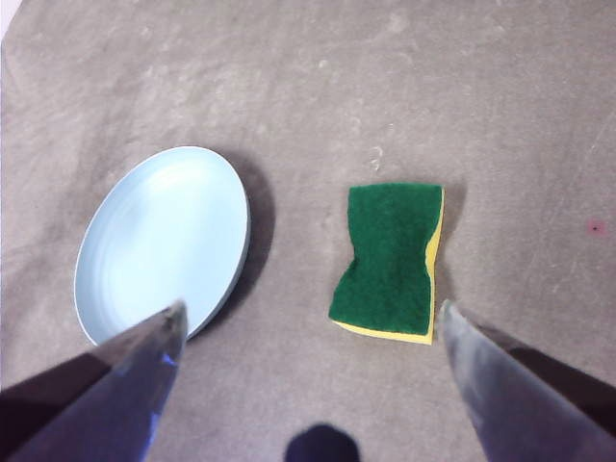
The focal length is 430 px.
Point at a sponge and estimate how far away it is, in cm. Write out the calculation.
Pixel: (390, 261)
Opposite edges: (380, 337), (392, 183)
Apparent span = sqrt((392 - 380)^2 + (337 - 183)^2) = 154 px
Actual span ≈ 10.3 cm
Depth = focal length * actual span / apparent span = 430 * 10.3 / 154 = 28.8 cm
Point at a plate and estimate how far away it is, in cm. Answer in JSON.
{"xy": [165, 243], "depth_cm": 41.7}
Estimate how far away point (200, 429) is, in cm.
33.7
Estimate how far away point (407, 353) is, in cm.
28.9
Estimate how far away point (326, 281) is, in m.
0.334
